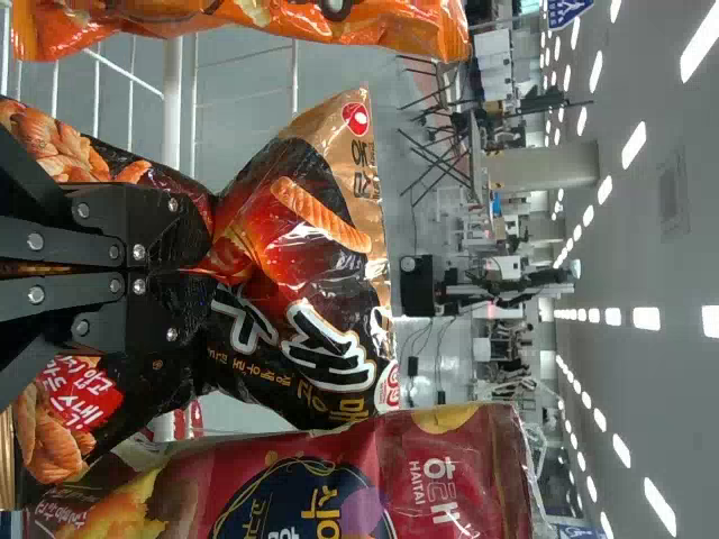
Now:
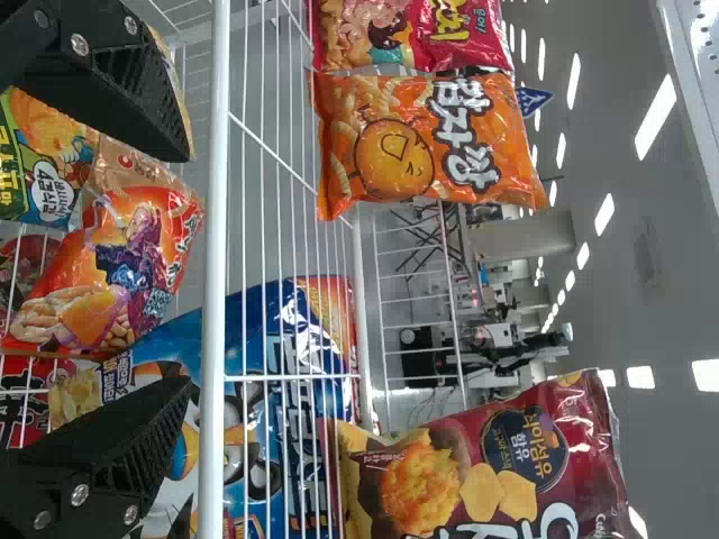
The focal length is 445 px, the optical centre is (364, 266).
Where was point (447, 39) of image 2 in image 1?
out of view
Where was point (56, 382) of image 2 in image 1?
out of view
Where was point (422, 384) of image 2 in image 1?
[420, 313]
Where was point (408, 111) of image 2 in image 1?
out of view
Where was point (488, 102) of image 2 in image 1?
out of view
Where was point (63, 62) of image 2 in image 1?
on the gripper
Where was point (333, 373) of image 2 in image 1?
hidden
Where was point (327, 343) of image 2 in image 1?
hidden
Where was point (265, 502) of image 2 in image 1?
out of view
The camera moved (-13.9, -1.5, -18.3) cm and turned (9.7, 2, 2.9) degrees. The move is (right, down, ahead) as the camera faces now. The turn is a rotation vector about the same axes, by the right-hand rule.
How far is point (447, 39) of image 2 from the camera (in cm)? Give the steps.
Same point in image 1: out of view, so can't triangulate
Depth by eye ≈ 47.6 cm
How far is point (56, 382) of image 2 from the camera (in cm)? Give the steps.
Same point in image 1: out of view, so can't triangulate
Depth by eye ≈ 42.1 cm
